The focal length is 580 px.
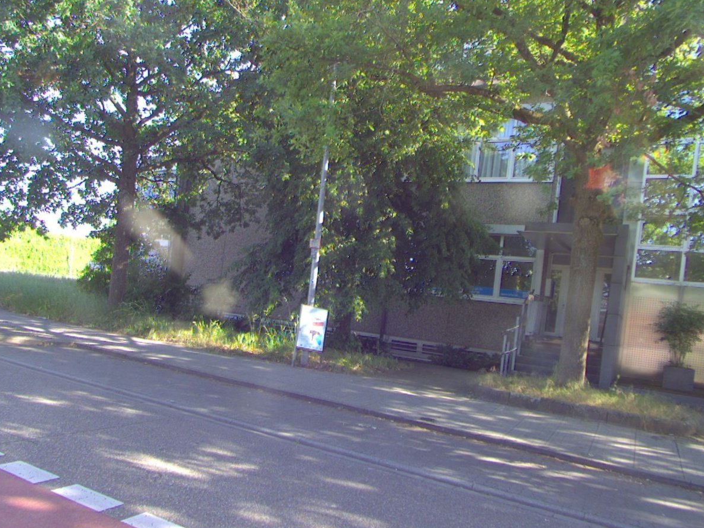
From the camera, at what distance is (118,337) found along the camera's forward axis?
13.1 metres

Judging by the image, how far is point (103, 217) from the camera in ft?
69.7

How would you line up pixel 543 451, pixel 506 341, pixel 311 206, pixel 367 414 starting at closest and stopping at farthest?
pixel 543 451
pixel 367 414
pixel 311 206
pixel 506 341

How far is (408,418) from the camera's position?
8.38 metres

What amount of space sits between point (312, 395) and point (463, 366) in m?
9.46

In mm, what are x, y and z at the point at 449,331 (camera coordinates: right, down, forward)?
(3231, 2211, 19948)

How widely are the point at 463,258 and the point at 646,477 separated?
8608 millimetres

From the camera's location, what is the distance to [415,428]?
8151 millimetres

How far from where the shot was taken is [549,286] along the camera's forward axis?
1886 cm

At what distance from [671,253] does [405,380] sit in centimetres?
987

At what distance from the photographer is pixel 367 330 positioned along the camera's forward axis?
2118 cm

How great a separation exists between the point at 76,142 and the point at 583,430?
1325cm

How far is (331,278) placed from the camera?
46.3 ft

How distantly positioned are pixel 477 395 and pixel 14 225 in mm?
15449

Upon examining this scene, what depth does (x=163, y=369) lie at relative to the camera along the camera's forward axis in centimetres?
1020

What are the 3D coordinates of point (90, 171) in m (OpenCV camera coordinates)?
(-7.32, -2.51, 15.88)

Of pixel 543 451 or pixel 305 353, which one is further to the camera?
pixel 305 353

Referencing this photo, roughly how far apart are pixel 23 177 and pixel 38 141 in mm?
4052

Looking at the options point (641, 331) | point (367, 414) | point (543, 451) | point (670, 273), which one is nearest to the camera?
point (543, 451)

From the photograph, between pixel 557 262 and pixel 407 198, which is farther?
pixel 557 262

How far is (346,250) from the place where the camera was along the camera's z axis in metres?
14.0

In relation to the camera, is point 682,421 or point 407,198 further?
point 407,198

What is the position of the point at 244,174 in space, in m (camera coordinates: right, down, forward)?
(-3.72, -2.94, 19.96)
